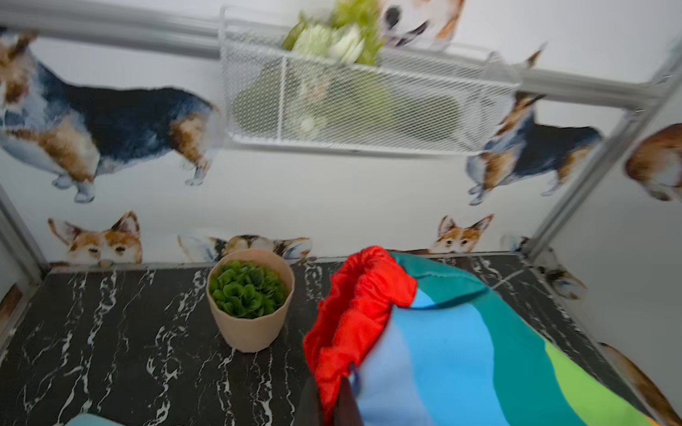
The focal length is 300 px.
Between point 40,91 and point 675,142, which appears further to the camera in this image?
point 675,142

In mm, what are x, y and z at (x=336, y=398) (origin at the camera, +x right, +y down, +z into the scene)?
(-1, 48, 81)

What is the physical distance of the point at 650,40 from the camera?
1.799ft

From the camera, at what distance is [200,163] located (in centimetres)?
50.9

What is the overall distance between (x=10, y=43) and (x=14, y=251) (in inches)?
13.77

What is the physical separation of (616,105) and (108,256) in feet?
3.381

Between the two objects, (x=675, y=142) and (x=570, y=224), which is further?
(x=570, y=224)

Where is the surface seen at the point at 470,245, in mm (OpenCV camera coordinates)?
(347, 82, 818)

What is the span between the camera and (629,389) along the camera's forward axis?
2.027 feet

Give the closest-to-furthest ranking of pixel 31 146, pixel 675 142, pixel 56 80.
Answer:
pixel 56 80 < pixel 31 146 < pixel 675 142

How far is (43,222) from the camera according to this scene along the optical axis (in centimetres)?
50.1

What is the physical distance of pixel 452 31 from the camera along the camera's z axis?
18.22 inches

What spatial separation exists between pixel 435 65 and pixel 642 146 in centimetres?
49.4

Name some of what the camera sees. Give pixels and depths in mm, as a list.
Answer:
- green plant [251, 297]: 448 mm

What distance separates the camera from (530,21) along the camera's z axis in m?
0.483

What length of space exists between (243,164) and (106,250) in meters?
0.330

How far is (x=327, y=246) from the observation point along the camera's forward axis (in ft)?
2.325

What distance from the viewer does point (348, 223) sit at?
0.675 m
